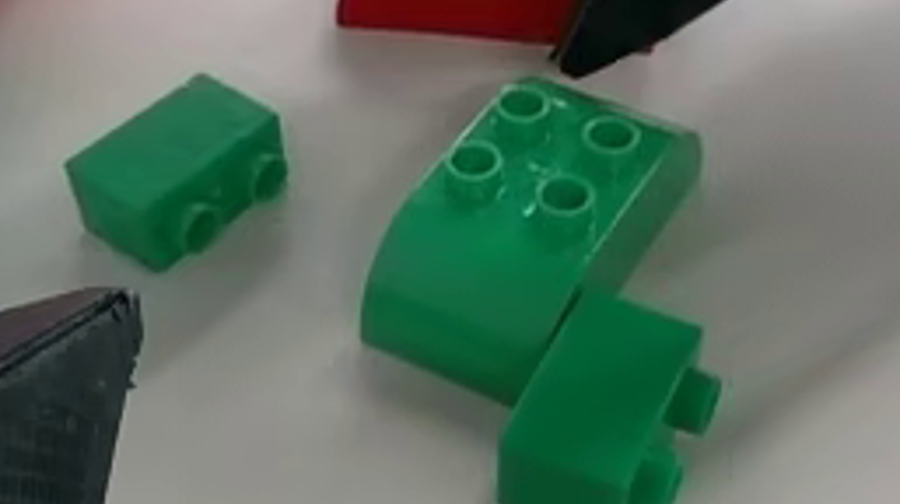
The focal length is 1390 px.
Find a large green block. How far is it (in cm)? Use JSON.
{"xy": [548, 201], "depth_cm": 21.6}
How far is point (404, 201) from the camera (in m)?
0.240
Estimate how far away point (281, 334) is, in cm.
22.0
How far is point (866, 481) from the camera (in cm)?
19.6
